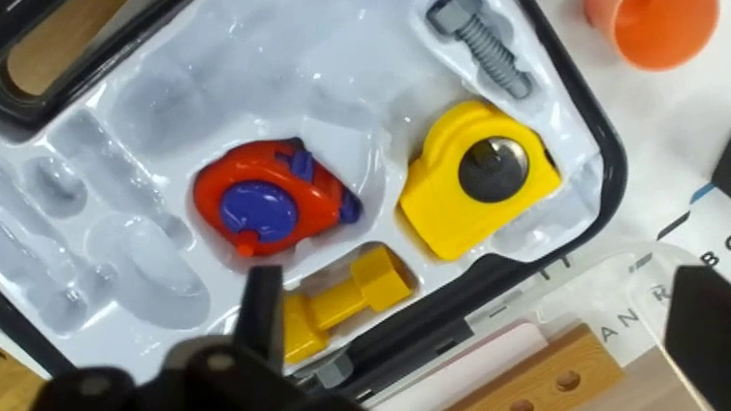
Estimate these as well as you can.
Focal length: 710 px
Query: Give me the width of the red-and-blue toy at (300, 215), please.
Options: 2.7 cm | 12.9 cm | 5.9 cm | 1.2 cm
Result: 5.9 cm
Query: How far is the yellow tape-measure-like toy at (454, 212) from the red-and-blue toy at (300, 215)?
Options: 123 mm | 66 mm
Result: 66 mm
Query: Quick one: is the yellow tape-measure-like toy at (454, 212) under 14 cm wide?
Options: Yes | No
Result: Yes
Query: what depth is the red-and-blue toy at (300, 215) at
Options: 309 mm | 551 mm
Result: 309 mm
